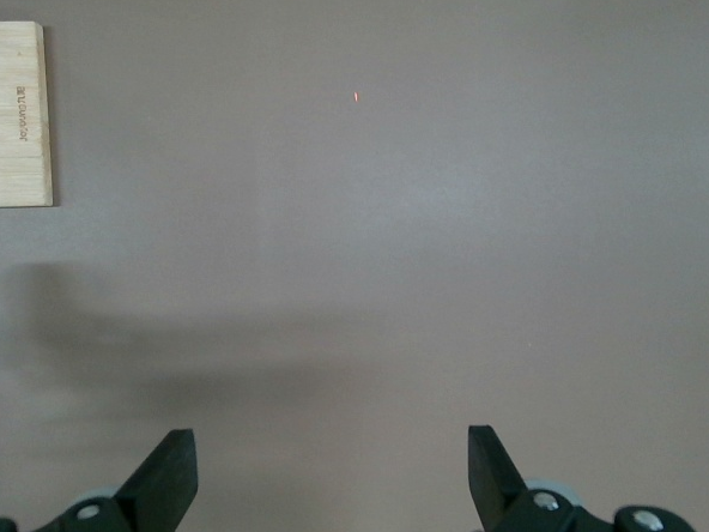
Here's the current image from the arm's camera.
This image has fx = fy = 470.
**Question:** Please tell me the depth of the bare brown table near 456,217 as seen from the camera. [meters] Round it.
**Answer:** 0.63 m

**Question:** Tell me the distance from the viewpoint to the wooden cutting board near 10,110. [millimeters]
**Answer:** 615 mm

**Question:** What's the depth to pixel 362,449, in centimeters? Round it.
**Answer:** 65 cm

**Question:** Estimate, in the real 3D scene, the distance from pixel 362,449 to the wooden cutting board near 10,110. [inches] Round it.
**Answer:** 26 in

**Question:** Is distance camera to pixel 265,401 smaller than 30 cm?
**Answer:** no

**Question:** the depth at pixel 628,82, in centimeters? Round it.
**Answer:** 61 cm

